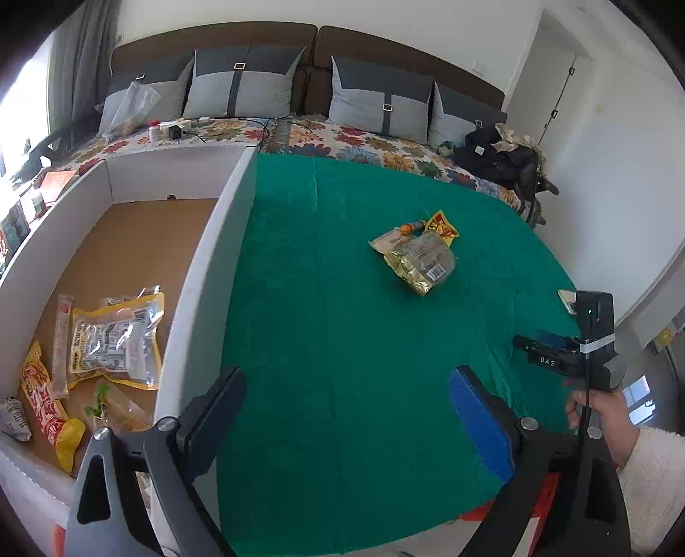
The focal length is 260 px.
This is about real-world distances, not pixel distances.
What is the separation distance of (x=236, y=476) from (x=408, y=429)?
16.8 cm

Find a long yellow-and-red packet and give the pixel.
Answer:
(42, 403)

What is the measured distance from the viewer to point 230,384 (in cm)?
9.5

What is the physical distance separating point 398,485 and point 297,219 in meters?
0.388

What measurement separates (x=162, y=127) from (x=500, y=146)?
168.1 cm

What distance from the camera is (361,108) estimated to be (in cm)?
107.6

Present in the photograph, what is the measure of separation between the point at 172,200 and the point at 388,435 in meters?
0.494

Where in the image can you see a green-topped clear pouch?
[113, 407]

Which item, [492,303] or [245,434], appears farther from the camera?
[492,303]

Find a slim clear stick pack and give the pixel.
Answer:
(62, 342)

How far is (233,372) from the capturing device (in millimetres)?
100

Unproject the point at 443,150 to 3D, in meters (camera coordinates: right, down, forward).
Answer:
(0.520, -0.765, 1.177)

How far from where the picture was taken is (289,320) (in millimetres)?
288

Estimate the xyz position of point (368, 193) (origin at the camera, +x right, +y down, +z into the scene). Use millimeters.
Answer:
(49, -213, 525)

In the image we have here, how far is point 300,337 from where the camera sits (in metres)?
0.277

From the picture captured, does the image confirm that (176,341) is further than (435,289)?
No

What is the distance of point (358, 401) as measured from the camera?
24.4cm

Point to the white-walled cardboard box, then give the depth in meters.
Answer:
[202, 275], 0.173 meters

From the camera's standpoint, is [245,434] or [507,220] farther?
[507,220]

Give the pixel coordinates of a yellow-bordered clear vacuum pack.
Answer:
(115, 338)

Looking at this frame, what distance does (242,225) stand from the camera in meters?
0.337

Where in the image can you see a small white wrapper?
[14, 417]

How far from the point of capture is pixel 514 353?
330 mm
